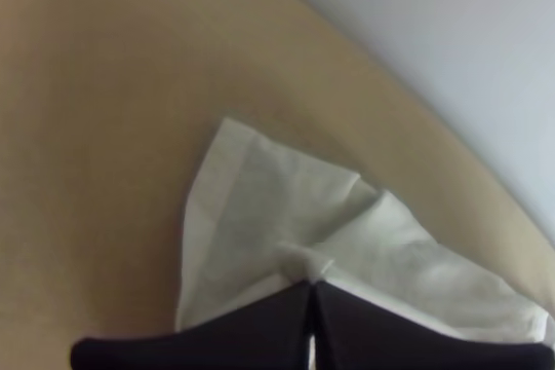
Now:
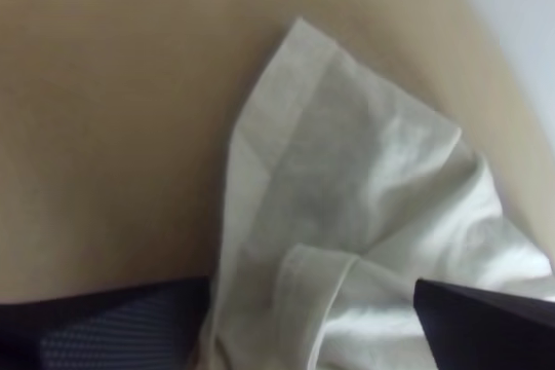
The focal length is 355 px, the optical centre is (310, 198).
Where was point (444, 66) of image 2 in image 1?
[358, 128]
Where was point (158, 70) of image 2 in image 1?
[134, 161]
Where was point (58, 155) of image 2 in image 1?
[75, 216]
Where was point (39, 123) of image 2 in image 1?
[61, 196]
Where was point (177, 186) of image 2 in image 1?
[152, 234]
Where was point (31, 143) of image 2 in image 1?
[57, 208]
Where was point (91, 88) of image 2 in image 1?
[93, 174]
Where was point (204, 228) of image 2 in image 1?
[171, 261]
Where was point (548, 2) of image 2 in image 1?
[464, 48]
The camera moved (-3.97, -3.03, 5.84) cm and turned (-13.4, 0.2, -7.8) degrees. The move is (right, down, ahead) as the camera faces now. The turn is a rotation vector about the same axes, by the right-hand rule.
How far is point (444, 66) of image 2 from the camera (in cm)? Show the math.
Match in image 1: (358, 128)
Lens distortion: too large to triangulate
Estimated depth ≈ 21.8 cm
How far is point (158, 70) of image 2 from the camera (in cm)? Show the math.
Match in image 1: (134, 161)
Lens distortion: too large to triangulate
Estimated depth ≈ 11.7 cm
